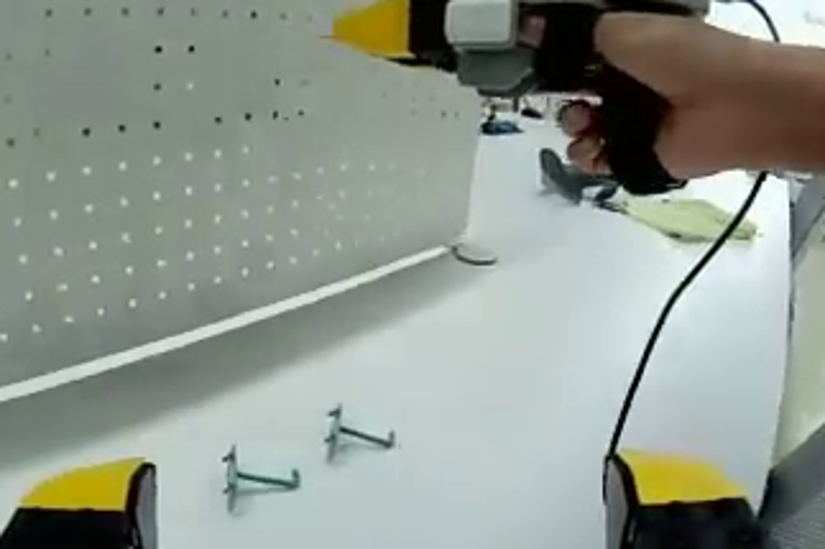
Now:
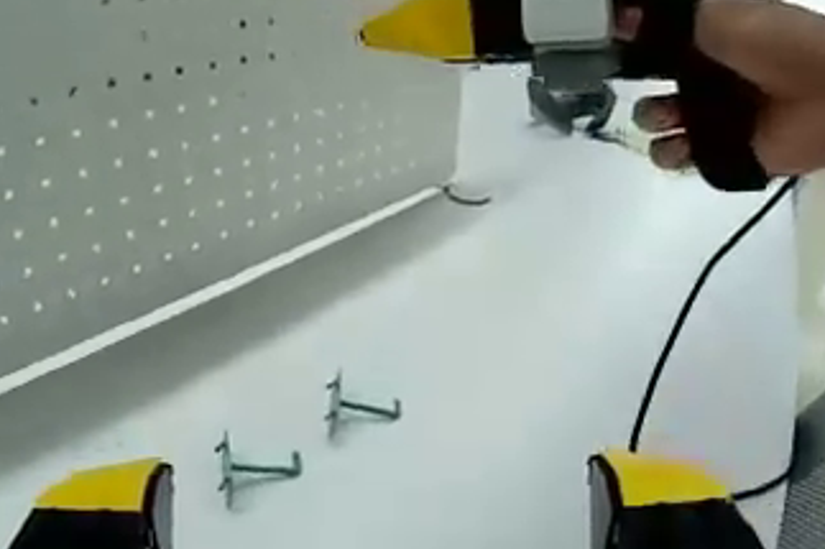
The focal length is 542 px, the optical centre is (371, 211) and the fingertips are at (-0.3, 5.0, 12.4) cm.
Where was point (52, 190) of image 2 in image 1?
[88, 215]
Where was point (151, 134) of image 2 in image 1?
[185, 174]
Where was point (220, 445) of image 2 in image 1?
[228, 456]
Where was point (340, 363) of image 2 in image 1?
[342, 396]
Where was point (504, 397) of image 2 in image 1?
[494, 434]
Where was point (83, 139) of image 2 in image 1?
[118, 172]
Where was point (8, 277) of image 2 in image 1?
[42, 288]
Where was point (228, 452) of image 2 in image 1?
[234, 462]
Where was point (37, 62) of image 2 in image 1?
[78, 97]
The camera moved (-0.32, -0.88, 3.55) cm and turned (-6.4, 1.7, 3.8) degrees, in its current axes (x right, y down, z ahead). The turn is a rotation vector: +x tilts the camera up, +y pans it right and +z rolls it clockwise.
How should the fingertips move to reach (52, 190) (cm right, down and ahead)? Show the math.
In image 1: (88, 215)
Lens distortion: too large to triangulate
Estimated depth ≈ 28.6 cm
Right of the camera ≈ -19.3 cm
Down from the camera ≈ -1.3 cm
Offset = (right, down, depth) - fingertips = (-19.3, -1.3, 28.6) - (-0.3, 5.0, 12.4) = (-19.0, -6.3, 16.2) cm
Between the fingers? no
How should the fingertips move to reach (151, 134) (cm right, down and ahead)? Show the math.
In image 1: (185, 174)
Lens distortion: too large to triangulate
Estimated depth ≈ 33.1 cm
Right of the camera ≈ -14.4 cm
Down from the camera ≈ -5.1 cm
Offset = (right, down, depth) - fingertips = (-14.4, -5.1, 33.1) - (-0.3, 5.0, 12.4) = (-14.1, -10.1, 20.7) cm
Between the fingers? no
